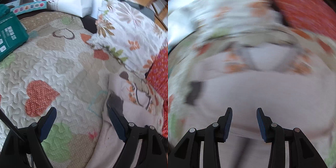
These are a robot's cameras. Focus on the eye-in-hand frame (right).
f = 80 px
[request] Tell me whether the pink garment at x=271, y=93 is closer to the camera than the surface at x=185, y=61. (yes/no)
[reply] yes
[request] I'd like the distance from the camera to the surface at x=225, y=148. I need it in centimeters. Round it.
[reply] The surface at x=225, y=148 sits about 12 cm away.
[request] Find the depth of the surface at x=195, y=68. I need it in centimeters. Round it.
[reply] Close to 27 cm.
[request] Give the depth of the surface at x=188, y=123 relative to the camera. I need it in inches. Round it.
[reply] The surface at x=188, y=123 sits about 6 in away.
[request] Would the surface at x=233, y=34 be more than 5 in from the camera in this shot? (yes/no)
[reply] yes
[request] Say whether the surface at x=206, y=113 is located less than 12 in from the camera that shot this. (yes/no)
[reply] yes
